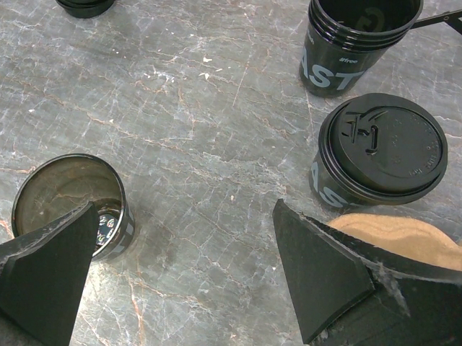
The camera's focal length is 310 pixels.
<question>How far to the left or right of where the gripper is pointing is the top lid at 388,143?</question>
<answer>Right 14.7 cm.</answer>
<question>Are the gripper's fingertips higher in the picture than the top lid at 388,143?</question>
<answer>No.</answer>
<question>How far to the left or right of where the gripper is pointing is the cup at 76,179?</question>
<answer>Left 9.6 cm.</answer>
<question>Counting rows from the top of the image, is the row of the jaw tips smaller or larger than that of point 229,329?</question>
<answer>Smaller.</answer>
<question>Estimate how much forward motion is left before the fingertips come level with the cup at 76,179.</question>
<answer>8.6 cm.</answer>
